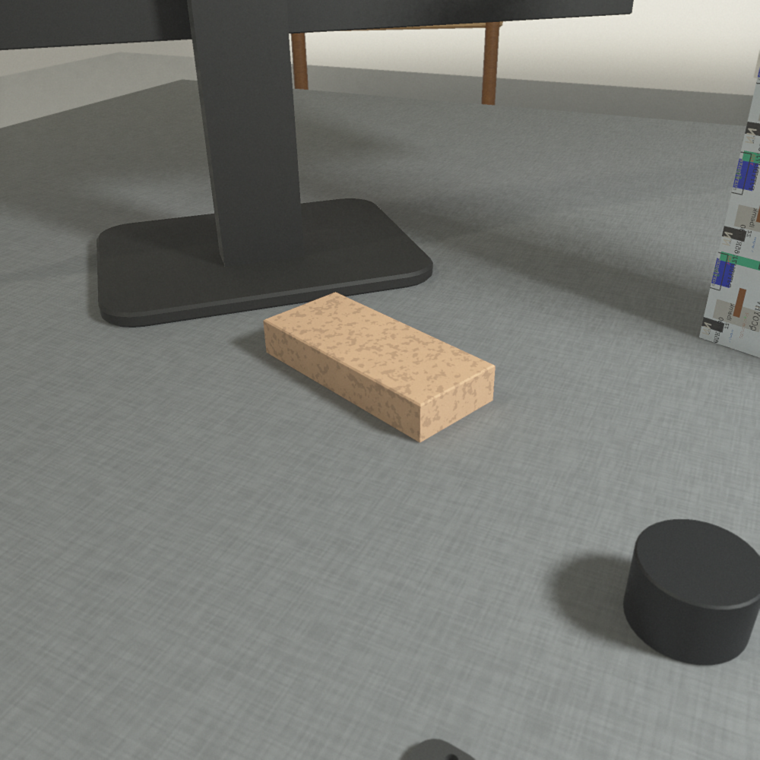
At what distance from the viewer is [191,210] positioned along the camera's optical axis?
65.3 cm

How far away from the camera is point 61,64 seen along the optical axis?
5321 millimetres

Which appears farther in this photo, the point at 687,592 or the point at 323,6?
the point at 323,6

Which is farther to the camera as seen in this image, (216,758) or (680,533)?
(680,533)

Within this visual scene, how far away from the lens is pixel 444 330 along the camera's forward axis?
18.07 inches

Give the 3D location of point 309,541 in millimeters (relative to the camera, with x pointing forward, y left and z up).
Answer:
(306, 28, -64)

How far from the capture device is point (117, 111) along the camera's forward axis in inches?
39.19

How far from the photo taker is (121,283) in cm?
50.0

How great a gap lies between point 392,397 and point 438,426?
0.026 m

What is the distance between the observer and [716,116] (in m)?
3.709

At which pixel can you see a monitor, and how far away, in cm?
(252, 153), 49.0 cm

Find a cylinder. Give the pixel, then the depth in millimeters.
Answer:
(693, 591), 244 millimeters

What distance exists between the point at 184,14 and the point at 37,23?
3.26 inches

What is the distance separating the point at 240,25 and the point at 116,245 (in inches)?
7.42

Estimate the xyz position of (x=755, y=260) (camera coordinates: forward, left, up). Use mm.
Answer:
(405, -197, 63)

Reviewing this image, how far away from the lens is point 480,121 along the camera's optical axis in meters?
0.918

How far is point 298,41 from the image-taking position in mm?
1496

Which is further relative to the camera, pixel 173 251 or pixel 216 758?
pixel 173 251

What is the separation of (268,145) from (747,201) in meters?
0.282
